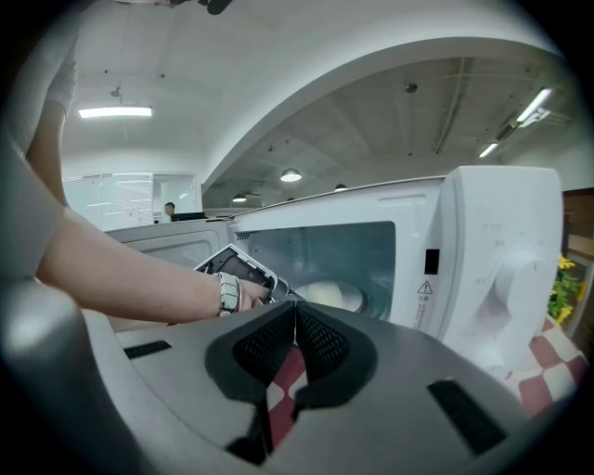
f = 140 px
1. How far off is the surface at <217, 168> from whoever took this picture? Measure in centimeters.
215.7 cm
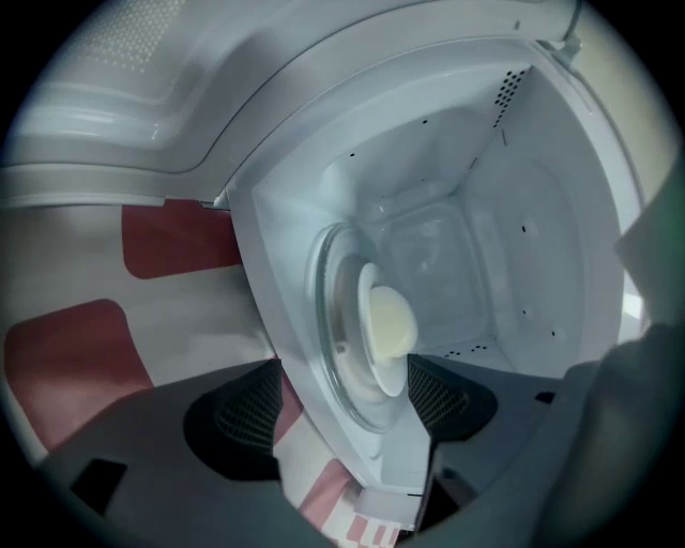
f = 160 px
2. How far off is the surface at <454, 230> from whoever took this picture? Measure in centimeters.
25.4 cm
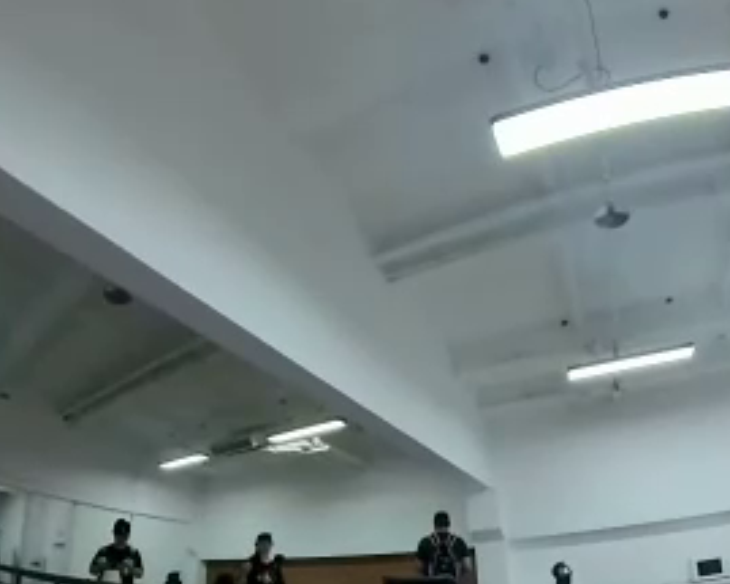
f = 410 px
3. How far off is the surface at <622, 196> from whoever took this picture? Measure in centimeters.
269.8 cm
